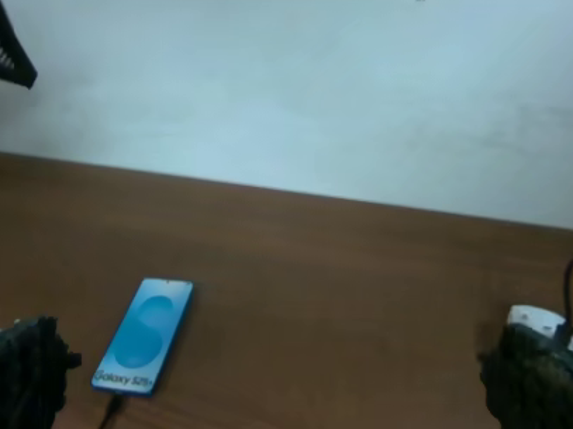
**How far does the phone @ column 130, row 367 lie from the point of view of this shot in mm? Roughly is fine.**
511mm

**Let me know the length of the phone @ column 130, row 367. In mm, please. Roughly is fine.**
154mm

